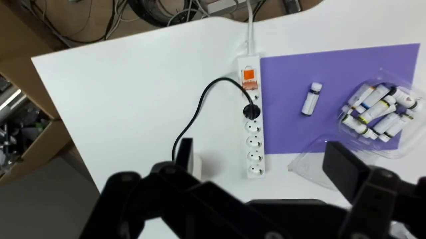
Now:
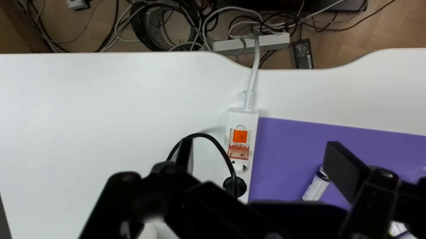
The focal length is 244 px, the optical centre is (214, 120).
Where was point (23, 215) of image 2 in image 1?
[102, 169]
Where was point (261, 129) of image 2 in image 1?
[263, 66]
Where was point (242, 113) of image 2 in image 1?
[247, 57]
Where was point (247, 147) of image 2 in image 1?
[255, 81]
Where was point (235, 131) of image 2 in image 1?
[244, 71]
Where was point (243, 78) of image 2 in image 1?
[242, 31]
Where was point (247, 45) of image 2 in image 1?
[239, 2]
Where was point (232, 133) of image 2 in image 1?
[243, 73]
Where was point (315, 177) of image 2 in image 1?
[308, 93]
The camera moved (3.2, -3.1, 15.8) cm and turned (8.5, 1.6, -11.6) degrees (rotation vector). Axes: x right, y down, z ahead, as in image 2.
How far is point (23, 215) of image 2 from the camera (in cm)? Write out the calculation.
In image 1: (102, 169)
Lens distortion: small
Without the rotation = (102, 169) rotated by (-8.5, -1.6, 11.6) degrees = (78, 183)
Disparity in x = 78 - 23 = 55 px
Pixels from centre = 78 - 214 = -136 px
Depth = (focal length * move right - pixels from centre * move ahead) / disparity = (244 * 3.2 - (-136) * 15.8) / 55 = (780.8 - (-2148.8)) / 55 = 2929.6 / 55 = 53.3 cm
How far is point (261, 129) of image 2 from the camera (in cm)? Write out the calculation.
In image 1: (263, 66)
Lens distortion: small
Without the rotation = (263, 66) rotated by (-8.5, -1.6, 11.6) degrees = (261, 113)
Disparity in y = 113 - 129 = -16 px
Pixels from centre = 113 - 120 = -7 px
Depth = (focal length * move down - pixels from centre * move ahead) / disparity = (244 * (-3.1) - (-7) * 15.8) / (-16) = (-756.4 - (-110.6)) / (-16) = -645.8 / (-16) = 40.4 cm
